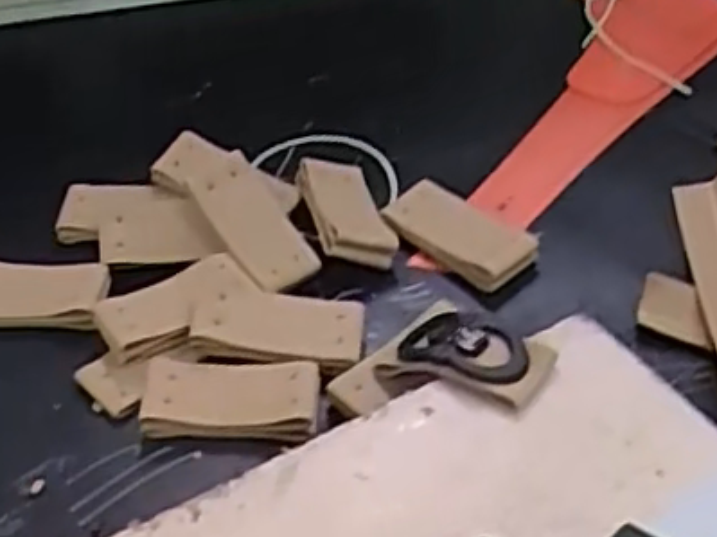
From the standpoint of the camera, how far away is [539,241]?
447mm

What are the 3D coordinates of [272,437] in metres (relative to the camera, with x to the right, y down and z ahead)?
(-0.031, 0.059, 0.368)

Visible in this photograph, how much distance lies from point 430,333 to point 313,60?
0.309m

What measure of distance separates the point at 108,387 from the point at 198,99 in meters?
0.213

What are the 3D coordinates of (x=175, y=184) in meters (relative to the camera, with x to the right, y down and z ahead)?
(-0.080, -0.037, 0.455)

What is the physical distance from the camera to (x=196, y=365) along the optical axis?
1.273 ft

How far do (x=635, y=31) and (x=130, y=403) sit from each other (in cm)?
34.9

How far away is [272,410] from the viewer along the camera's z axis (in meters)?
0.370

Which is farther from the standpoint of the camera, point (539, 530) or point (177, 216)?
point (177, 216)

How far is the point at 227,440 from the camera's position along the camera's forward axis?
37.1cm

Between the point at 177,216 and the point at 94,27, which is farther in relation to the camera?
the point at 94,27

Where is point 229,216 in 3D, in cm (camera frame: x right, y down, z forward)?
(-5.4, -2.2, 43.3)

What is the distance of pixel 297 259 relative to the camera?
42.1 centimetres

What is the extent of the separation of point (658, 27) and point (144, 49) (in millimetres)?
295

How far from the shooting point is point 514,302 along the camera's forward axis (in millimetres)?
430

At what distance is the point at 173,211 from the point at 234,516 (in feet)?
0.541

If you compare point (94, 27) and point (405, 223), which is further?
point (94, 27)

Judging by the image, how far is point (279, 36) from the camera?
0.640m

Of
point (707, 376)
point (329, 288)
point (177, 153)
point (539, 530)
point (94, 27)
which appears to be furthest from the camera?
point (94, 27)

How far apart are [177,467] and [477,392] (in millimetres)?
108

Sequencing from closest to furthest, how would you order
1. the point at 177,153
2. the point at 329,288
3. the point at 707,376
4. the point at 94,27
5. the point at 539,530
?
the point at 539,530, the point at 707,376, the point at 329,288, the point at 177,153, the point at 94,27

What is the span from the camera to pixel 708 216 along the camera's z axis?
17.73 inches

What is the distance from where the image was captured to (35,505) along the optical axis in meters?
0.353
